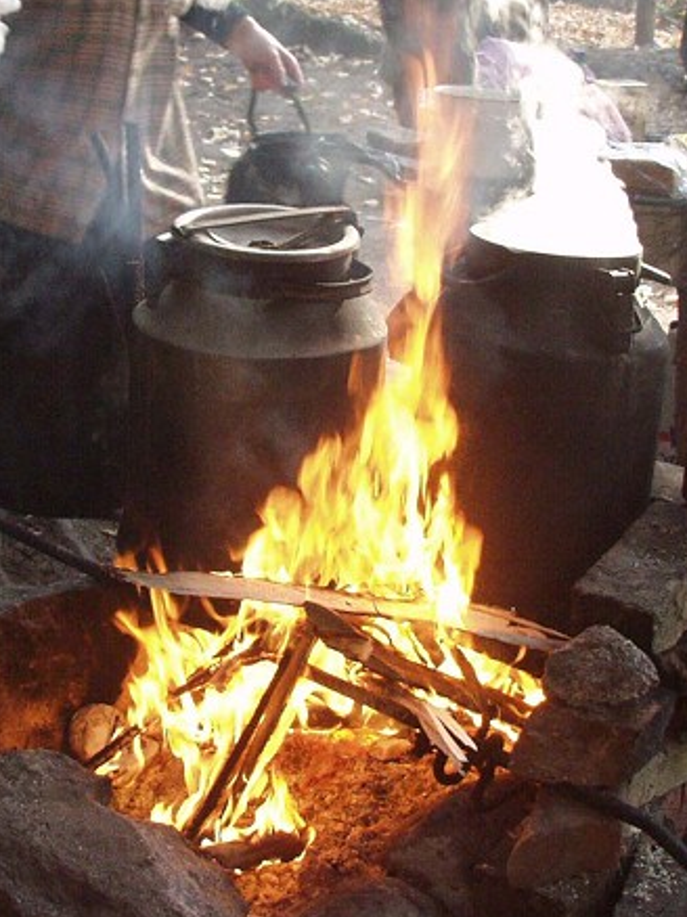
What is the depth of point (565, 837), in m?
3.117
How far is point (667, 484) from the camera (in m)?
4.379
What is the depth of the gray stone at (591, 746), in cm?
314.6
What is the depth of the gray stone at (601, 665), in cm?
317.6
